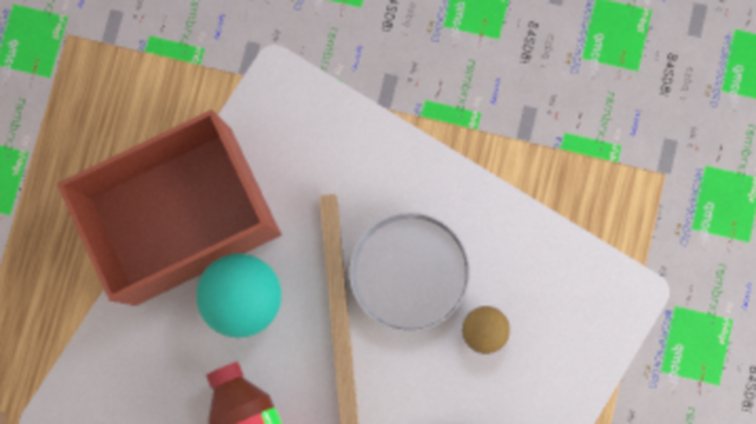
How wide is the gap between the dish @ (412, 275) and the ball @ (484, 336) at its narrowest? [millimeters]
10
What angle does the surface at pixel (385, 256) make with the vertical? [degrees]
90
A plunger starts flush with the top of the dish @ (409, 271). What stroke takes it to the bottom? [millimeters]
20
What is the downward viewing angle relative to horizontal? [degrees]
82
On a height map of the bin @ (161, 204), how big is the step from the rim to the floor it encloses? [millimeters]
78
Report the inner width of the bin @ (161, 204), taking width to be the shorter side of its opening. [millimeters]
101
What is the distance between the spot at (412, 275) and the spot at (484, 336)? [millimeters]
90
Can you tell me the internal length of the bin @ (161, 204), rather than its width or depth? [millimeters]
135
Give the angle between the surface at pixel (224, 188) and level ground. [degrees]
0
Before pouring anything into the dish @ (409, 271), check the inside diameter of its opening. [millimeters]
101
